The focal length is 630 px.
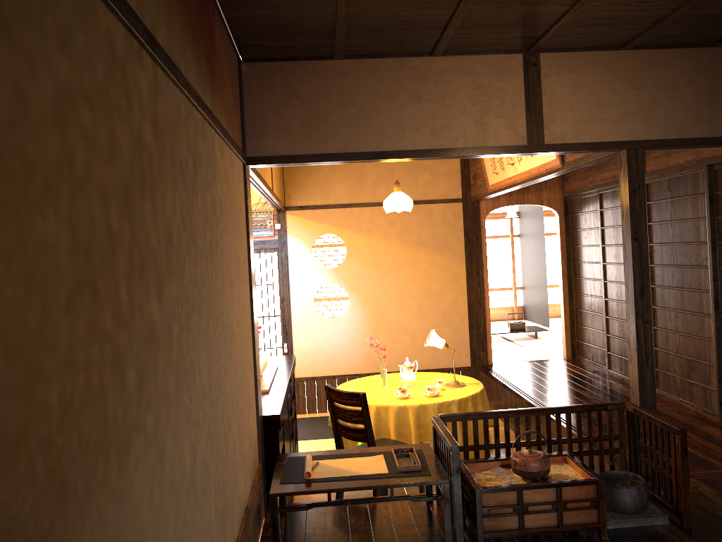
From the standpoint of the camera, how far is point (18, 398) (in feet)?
2.72

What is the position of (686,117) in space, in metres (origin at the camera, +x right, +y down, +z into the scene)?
(1.96, -0.82, 3.77)

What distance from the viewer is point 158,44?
1635 mm

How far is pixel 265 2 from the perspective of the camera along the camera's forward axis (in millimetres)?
2792

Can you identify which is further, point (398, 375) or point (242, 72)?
point (398, 375)

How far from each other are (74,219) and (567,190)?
23.7ft

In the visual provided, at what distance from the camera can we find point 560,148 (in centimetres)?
371

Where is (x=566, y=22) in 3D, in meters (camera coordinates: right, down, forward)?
(1.05, -1.18, 3.21)

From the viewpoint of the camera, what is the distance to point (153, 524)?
1.41 meters

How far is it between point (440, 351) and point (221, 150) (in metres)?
5.38

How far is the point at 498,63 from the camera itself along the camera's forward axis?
12.1ft

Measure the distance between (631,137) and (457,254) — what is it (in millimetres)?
3955

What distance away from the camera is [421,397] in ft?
16.7

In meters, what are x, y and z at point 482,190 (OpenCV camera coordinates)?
(1.38, -0.70, 7.08)

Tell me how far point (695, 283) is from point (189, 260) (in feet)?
14.9

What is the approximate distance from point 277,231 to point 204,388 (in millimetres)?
5461

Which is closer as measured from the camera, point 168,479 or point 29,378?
point 29,378

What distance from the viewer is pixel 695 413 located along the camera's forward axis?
5118 millimetres

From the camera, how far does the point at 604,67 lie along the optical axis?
3736 mm

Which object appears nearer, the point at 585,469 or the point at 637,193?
the point at 585,469

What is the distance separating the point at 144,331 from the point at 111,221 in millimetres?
304

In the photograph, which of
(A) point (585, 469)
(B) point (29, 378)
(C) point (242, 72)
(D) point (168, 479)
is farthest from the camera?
(C) point (242, 72)

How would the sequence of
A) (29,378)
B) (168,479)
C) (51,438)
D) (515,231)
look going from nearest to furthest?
(29,378) → (51,438) → (168,479) → (515,231)
